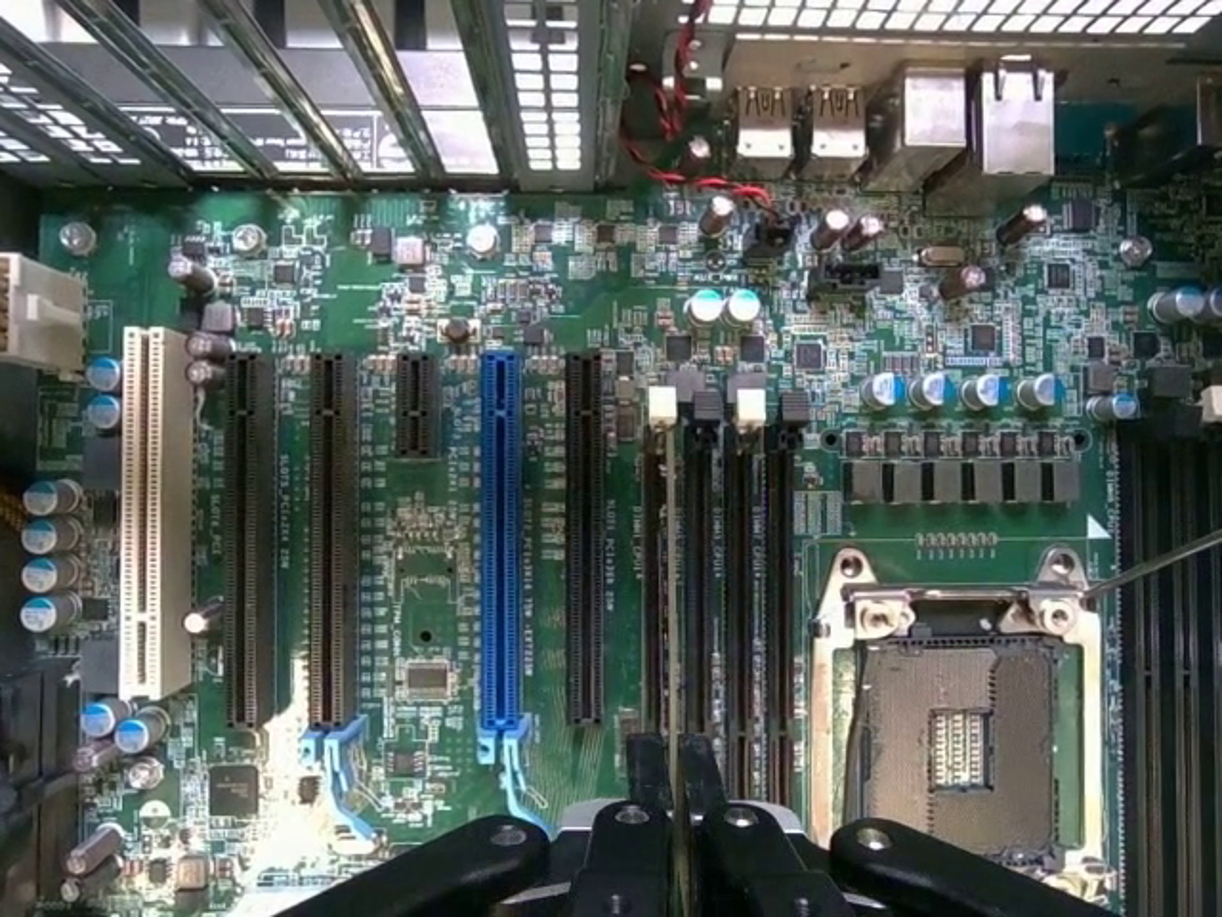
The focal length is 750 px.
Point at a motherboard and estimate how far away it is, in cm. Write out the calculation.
Pixel: (455, 491)
Opposite edges: (49, 556), (1113, 542)
Size in pixels = sqrt((1113 - 49)^2 + (556 - 542)^2) = 1064 px
Real size: about 26.8 cm
Distance from the camera = focal length * real size / size in pixels = 750 * 26.8 / 1064 = 18.9 cm
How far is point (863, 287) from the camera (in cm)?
18.6
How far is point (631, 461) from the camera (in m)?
0.191
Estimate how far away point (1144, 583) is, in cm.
19.5
